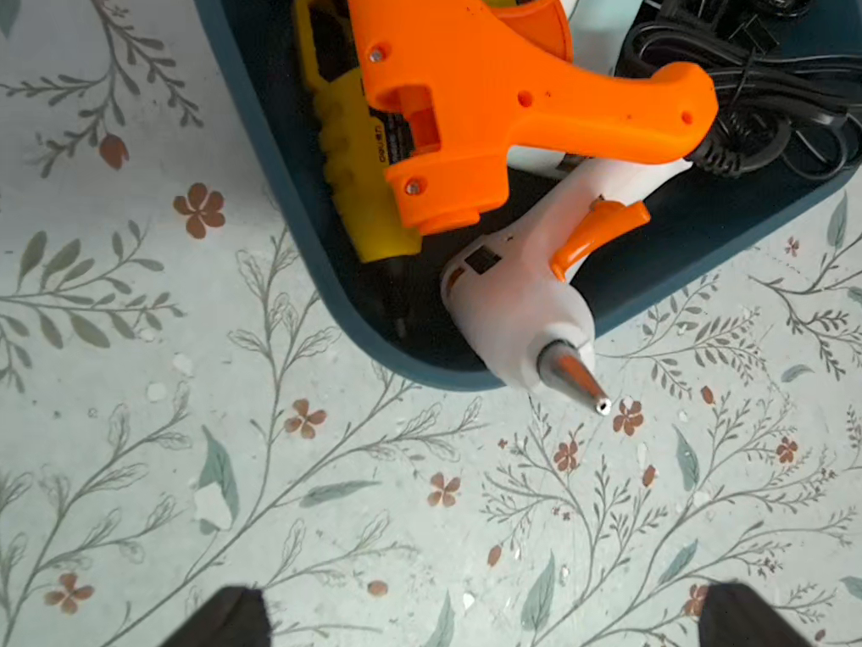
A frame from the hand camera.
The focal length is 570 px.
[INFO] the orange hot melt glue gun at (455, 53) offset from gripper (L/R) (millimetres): 11 to the left
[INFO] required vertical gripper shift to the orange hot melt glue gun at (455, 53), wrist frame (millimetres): 73 up
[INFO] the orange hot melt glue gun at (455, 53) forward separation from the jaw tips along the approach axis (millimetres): 96
